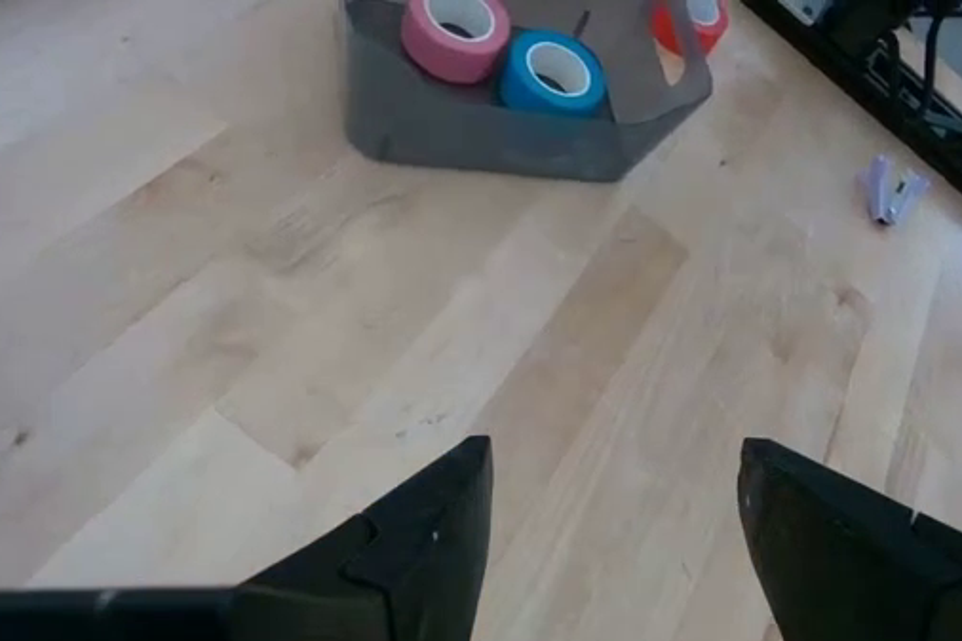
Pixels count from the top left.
in-hand camera vertical offset from the gripper's centerline to the pink tape roll located at (455, 29) (centimeters; use signs: + is up) = +11.0
side shift to align with the pink tape roll located at (455, 29) (centimeters; count right as positive) = -7.1
end effector approach offset of the pink tape roll located at (455, 29) (centimeters) = 31.4
shift to point the fingers at the blue tape roll located at (552, 82) (centimeters; use signs: + is right and up) = (-1.3, +8.2)
